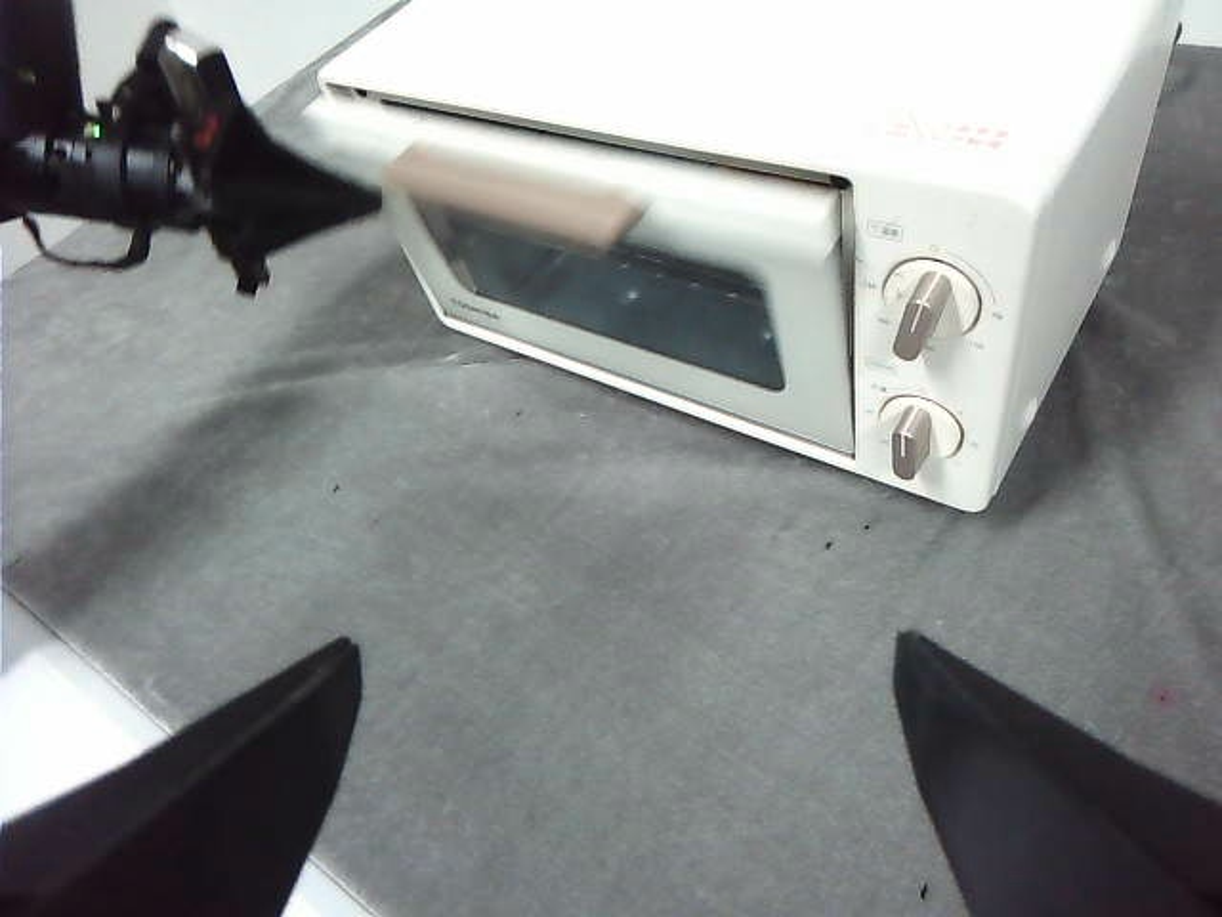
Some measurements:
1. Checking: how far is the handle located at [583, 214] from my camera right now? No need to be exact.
Approximately 37 centimetres.
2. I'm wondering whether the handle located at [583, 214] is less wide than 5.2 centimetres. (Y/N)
Y
